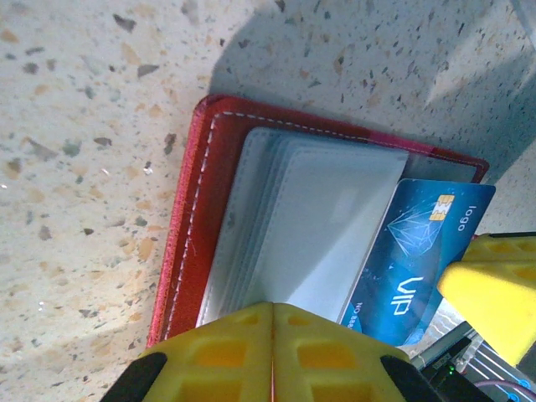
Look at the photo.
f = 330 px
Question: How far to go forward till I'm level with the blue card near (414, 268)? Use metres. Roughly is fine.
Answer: Close to 0.04 m.

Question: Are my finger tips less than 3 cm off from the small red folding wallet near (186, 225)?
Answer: Nope

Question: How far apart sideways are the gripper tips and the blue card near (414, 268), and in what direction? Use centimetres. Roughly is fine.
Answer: Probably 6 cm to the right.

